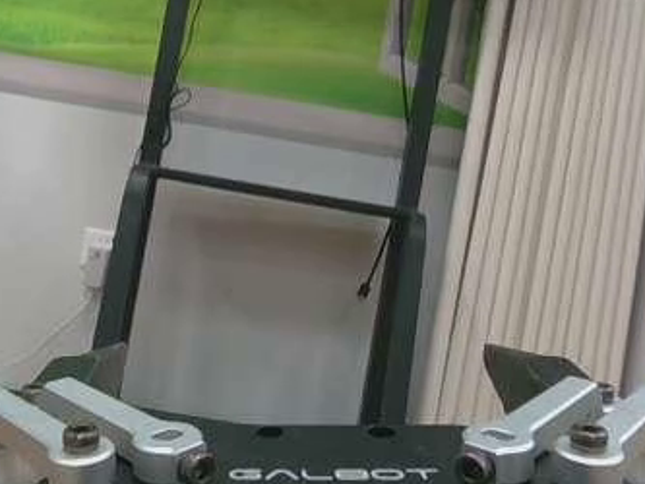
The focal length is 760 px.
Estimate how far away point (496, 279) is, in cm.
145.7
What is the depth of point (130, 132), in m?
1.607
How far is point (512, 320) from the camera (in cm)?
145.9
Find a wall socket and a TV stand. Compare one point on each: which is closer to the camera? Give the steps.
Wall socket: at (95, 242), depth: about 159.4 cm
TV stand: at (384, 397), depth: about 132.4 cm
Comparison: 132.4 < 159.4
Closer to the camera: TV stand
